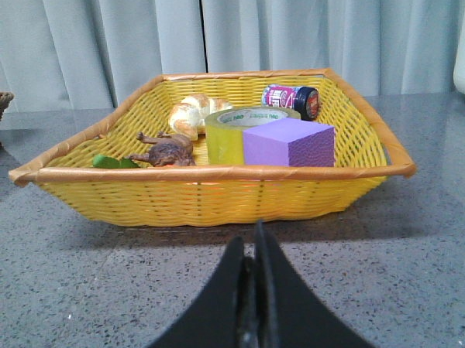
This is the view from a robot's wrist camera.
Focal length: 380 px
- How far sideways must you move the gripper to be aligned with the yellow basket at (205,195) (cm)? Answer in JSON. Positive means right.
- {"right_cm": -3.4}
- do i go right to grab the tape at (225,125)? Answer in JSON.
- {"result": false}
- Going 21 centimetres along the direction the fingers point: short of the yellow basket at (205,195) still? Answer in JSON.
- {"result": false}
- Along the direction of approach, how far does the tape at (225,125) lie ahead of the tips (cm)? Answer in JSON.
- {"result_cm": 29.5}
